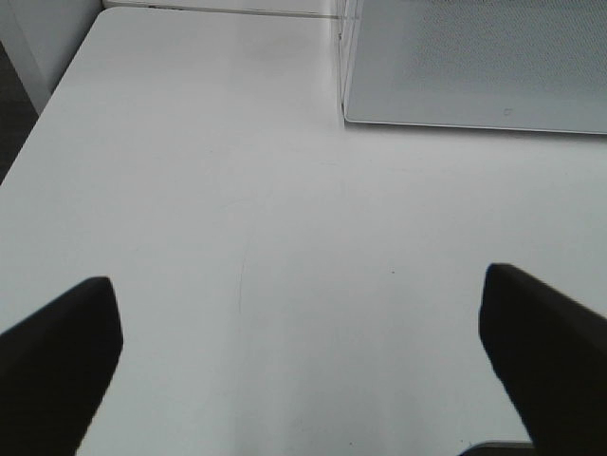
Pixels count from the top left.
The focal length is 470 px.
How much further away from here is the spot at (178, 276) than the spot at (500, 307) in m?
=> around 0.303 metres
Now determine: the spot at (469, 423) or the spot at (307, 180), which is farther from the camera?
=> the spot at (307, 180)
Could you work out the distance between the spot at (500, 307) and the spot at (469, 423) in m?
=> around 0.283 metres
